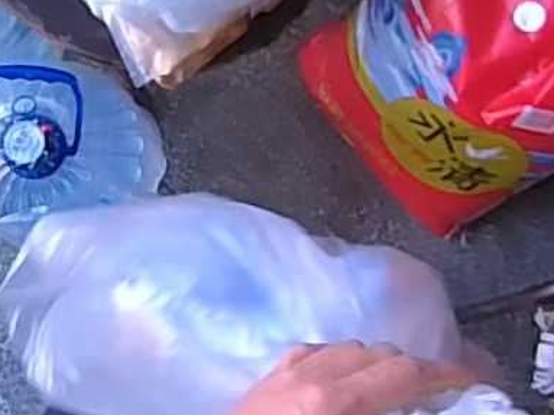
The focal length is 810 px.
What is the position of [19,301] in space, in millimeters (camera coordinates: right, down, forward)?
(-182, 67, 551)

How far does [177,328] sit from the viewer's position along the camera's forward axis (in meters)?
0.424

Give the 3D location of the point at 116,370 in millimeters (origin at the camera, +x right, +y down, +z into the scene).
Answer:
(-96, 97, 474)

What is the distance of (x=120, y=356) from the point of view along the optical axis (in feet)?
1.534

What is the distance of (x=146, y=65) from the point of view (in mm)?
739

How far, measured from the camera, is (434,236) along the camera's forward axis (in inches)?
51.59

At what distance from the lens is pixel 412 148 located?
1091 mm

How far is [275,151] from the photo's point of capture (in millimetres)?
1301

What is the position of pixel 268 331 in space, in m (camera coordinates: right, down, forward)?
(-0.008, 0.065, 0.437)

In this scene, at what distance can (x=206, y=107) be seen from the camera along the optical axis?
50.12 inches

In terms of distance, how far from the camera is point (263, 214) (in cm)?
49.9

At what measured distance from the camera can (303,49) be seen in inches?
50.72
